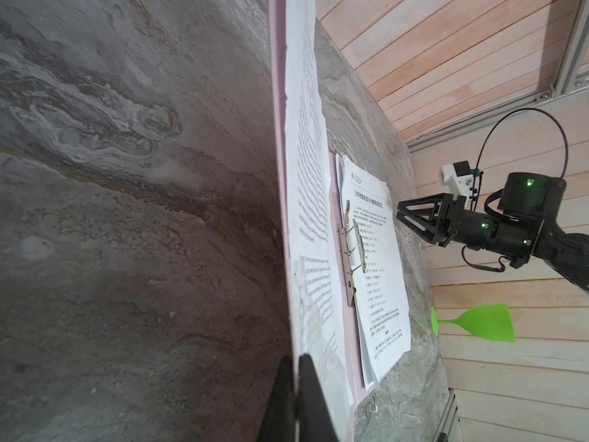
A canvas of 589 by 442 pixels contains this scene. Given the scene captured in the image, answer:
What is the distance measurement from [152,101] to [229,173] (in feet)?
0.224

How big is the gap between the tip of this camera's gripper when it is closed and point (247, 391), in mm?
115

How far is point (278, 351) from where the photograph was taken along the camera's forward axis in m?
0.212

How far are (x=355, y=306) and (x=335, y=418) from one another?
0.511 feet

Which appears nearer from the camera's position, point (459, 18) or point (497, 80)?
point (459, 18)

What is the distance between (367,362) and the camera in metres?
0.324

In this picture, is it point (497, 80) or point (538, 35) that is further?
point (497, 80)

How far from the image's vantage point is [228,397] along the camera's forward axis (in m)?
0.168

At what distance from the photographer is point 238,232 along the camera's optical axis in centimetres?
20.3

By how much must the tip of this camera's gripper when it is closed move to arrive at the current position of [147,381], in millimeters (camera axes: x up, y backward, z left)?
(-29, -41, 80)

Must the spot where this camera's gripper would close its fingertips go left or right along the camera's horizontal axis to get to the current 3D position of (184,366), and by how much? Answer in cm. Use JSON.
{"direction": "left", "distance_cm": 6.7}

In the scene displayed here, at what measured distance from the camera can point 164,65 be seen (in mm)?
180

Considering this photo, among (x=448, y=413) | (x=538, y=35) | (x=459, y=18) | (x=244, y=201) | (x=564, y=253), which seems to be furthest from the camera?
(x=448, y=413)

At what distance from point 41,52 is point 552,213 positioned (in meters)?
0.579

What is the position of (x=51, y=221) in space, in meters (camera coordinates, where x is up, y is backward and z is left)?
(0.000, -0.117, 0.115)

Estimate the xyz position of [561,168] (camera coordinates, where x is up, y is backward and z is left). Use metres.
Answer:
(0.129, -0.651, -0.703)

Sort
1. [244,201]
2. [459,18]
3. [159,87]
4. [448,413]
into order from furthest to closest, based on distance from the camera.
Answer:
[448,413] > [459,18] > [244,201] > [159,87]

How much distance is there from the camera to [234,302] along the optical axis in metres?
0.187

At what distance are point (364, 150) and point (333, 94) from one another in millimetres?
119

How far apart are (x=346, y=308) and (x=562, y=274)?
0.330 m

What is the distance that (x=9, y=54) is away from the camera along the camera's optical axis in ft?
0.388

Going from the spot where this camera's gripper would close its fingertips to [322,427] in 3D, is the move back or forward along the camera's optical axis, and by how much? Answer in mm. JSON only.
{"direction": "back", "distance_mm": 32}

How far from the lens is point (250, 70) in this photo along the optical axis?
254 mm

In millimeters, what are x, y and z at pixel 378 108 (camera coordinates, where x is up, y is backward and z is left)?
(258, -618, -209)

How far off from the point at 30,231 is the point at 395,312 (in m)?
0.478

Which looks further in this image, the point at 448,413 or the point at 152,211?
the point at 448,413

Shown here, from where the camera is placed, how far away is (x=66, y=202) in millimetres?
123
